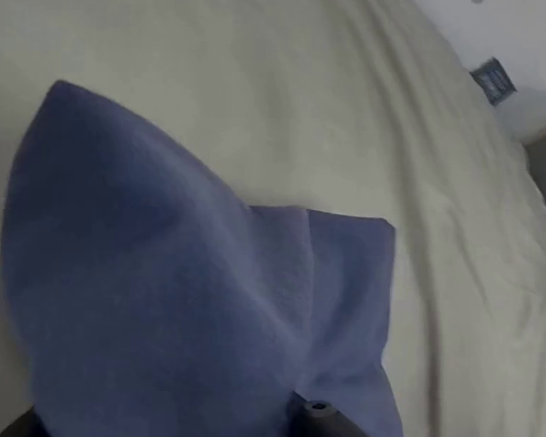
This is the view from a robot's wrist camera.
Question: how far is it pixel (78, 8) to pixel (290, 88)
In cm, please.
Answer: 15.2 centimetres

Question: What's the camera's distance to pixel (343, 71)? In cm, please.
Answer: 35.2 centimetres

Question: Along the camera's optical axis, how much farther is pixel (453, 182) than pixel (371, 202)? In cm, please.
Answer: 18.7 centimetres

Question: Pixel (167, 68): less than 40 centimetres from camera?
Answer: Yes

